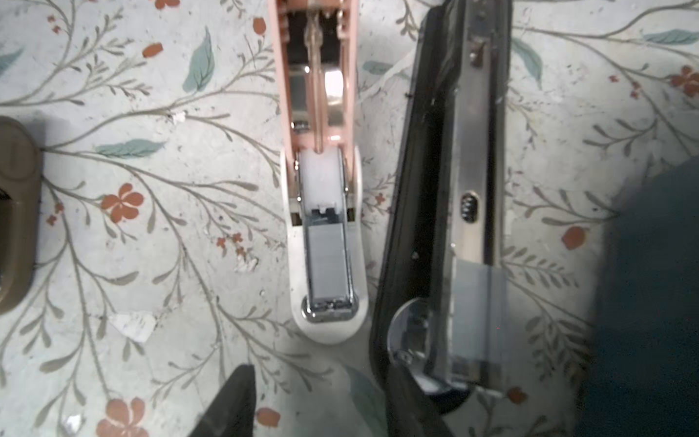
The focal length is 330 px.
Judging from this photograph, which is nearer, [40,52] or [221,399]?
[221,399]

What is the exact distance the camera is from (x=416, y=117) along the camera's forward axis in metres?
0.130

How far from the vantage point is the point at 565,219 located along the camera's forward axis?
0.140m

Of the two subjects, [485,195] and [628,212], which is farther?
[628,212]

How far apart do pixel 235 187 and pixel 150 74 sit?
64 mm

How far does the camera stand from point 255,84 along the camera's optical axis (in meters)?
0.139

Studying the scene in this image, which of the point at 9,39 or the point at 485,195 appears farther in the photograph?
the point at 9,39

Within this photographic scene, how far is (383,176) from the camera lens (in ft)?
0.447

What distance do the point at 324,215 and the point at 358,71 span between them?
71 millimetres

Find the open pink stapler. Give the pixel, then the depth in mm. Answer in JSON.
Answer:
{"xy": [311, 63], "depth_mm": 93}

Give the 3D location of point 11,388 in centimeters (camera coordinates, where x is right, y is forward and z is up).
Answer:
(-11.7, 10.8, -5.5)

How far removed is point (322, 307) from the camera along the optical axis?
0.110 metres

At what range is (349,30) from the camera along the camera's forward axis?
83 mm

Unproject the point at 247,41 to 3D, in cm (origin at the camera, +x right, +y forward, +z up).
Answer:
(-4.7, 14.3, 7.6)

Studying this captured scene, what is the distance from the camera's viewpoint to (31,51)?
132mm

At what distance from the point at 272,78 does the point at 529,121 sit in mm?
114

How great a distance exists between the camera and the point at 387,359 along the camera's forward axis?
0.380 ft

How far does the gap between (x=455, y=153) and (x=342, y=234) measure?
0.045 meters
